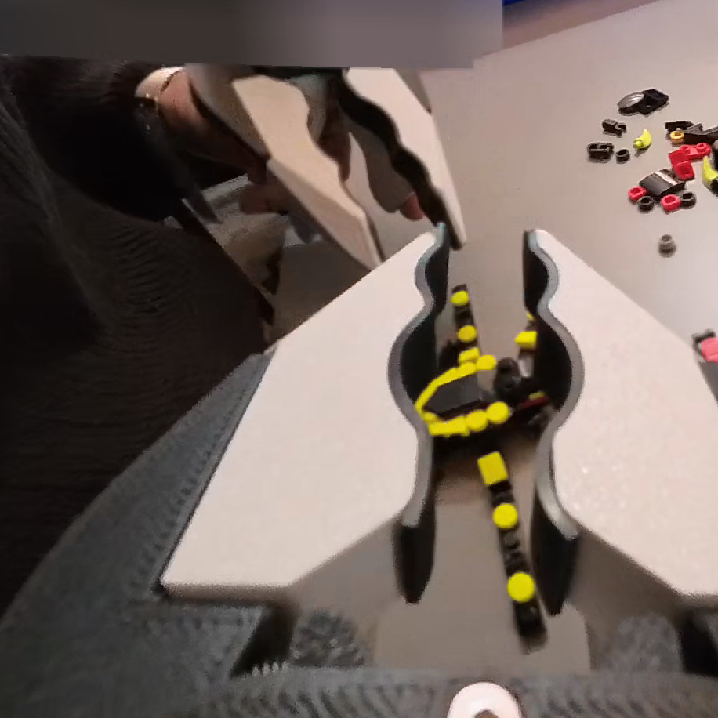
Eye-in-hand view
Q1. What's the z-distance of the point at (355,252) from the camera?
(1) 25 cm (2) 18 cm (3) 35 cm (4) 13 cm
A1. (1)

Q2. If you measured from the camera, how much farther would the point at (173,193) be than the model at (469,400)?
(1) 19 cm (2) 39 cm
A2. (1)

Q3. How far away from the viewer does the point at (101,342) sit?
(1) 29 cm (2) 52 cm
A3. (1)

